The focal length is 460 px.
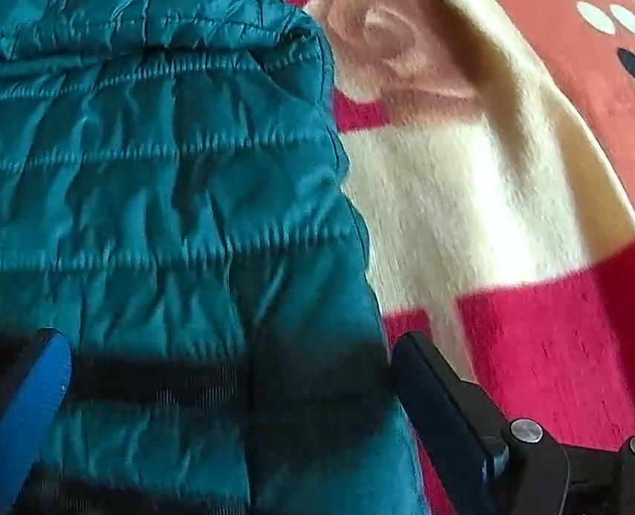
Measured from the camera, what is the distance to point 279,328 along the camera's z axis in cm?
13.3

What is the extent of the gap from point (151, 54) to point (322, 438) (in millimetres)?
184

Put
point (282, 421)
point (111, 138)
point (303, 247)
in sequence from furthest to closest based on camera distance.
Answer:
point (111, 138), point (303, 247), point (282, 421)

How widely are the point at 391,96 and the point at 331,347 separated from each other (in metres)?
0.134

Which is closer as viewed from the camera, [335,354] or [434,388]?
[434,388]

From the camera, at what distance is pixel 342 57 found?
0.739 ft

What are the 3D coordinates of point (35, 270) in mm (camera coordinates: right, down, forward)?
(-98, 6, 140)

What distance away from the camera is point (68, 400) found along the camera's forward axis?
4.82 inches

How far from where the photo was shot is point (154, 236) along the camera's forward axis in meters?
0.148

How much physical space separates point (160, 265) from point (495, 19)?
0.786ft

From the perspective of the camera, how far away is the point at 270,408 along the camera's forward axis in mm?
124

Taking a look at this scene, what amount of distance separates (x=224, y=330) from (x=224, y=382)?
1.6 centimetres

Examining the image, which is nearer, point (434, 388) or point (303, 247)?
point (434, 388)

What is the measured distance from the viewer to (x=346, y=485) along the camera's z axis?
11.2 centimetres

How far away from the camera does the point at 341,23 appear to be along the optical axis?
23.9 cm

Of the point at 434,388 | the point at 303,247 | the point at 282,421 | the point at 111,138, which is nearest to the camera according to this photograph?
the point at 434,388

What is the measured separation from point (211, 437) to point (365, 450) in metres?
0.043

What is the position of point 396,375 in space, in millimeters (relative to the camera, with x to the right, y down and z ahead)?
(22, 31, 118)

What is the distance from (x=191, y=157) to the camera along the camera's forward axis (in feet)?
0.535

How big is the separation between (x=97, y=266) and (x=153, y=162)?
46 millimetres

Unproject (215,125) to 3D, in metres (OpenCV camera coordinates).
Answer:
(-0.039, -0.052, 0.171)

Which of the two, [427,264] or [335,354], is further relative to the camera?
[427,264]

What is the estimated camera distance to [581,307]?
16.4 centimetres
